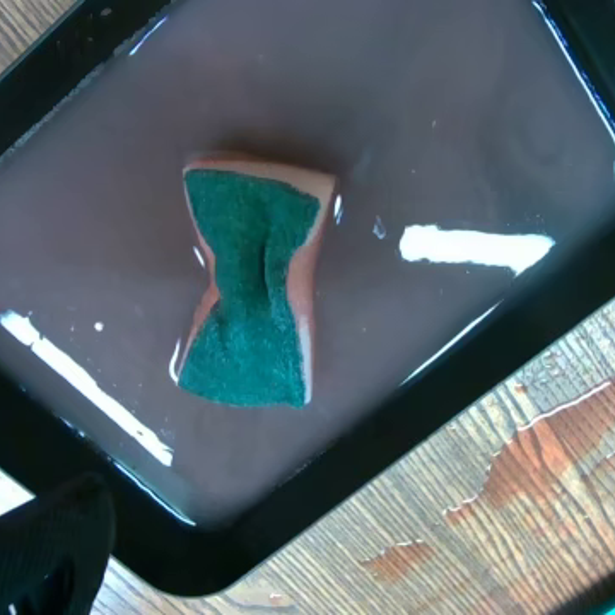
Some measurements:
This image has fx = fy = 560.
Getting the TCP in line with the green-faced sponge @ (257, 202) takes 0.044 m left and 0.019 m up.
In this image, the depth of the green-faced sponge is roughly 0.198 m.
